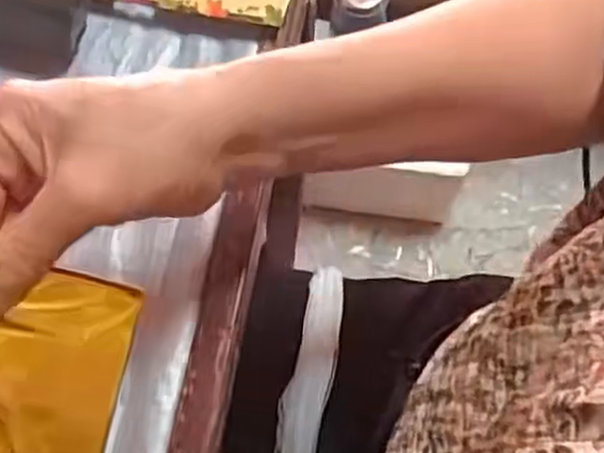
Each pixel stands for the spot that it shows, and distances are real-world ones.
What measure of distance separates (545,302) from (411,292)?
31.2cm

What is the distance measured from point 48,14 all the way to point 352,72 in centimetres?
23.9

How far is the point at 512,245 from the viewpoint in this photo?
1204mm

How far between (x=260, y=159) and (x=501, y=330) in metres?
0.123

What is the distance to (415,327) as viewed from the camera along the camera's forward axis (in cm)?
62.4

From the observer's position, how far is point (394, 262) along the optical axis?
1.194m

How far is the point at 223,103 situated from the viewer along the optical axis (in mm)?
292

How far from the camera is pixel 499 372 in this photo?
0.329 m

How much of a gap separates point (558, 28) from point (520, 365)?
0.521 ft

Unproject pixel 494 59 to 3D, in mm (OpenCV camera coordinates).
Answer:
(86, -77, 352)

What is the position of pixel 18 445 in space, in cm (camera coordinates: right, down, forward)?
(-10.7, 8.2, 28.5)

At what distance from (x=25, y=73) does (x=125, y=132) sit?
0.227 meters

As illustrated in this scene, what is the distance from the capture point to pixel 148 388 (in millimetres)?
384

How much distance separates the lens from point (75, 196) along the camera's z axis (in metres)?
0.268

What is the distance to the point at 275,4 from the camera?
451 millimetres

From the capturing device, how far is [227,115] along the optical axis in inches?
11.52

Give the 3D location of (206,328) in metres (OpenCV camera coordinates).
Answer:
(-0.050, 0.051, 0.390)
